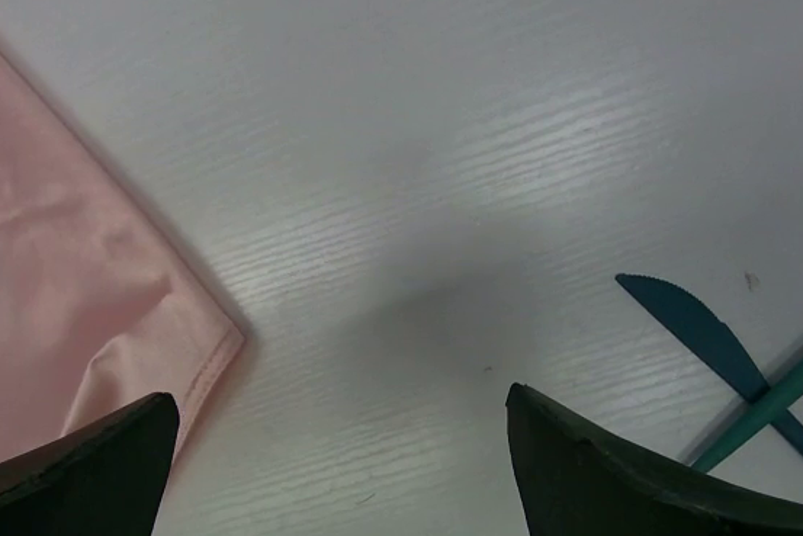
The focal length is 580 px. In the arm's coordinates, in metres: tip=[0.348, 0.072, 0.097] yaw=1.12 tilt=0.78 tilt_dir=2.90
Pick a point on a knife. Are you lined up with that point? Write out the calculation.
Knife: pixel (668, 302)
Going straight down, the gripper lands at: (384, 357)
Error right in the image ≈ 0.099 m
Error up in the image ≈ 0.021 m
Image right, in the arm's axes = (cos(yaw), sin(yaw)) = (cos(1.12), sin(1.12)) = (0.436, 0.900)
Image up, in the arm's axes = (-sin(yaw), cos(yaw)) = (-0.900, 0.436)
Move = error right × image right + error up × image up = 0.099 × (0.436, 0.900) + 0.021 × (-0.900, 0.436) = (0.024, 0.098) m
Goal = tip + move = (0.348, 0.072) + (0.024, 0.098) = (0.372, 0.170) m
Length of the move = √(0.024² + 0.098²) = 0.101 m
Lined up (within 0.02 m)? 0.101 ≥ 0.02, so no
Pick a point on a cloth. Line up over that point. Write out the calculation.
Cloth: pixel (45, 308)
Going straight down, the gripper lands at: (384, 357)
Error right in the image ≈ -0.143 m
Error up in the image ≈ 0.018 m
Image right, in the arm's axes = (cos(yaw), sin(yaw)) = (cos(1.12), sin(1.12)) = (0.436, 0.900)
Image up, in the arm's axes = (-sin(yaw), cos(yaw)) = (-0.900, 0.436)
Move = error right × image right + error up × image up = -0.143 × (0.436, 0.900) + 0.018 × (-0.900, 0.436) = (-0.079, -0.121) m
Goal = tip + move = (0.348, 0.072) + (-0.079, -0.121) = (0.269, -0.049) m
Length of the move = √((-0.079)² + (-0.121)²) = 0.145 m
Lined up before moving (within 0.02 m)? 0.145 ≥ 0.02, so no
